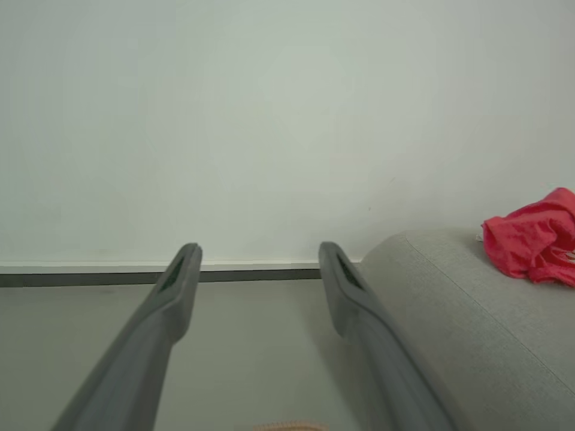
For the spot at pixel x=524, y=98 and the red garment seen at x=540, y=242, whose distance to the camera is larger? The spot at pixel x=524, y=98.
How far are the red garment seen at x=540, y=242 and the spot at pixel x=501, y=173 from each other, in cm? 60.6 cm.
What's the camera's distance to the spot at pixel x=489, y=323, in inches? 17.0 in.
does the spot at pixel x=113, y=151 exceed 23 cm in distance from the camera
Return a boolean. True
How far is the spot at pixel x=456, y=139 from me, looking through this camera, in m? 0.837 m.
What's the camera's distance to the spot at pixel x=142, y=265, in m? 0.669 m.
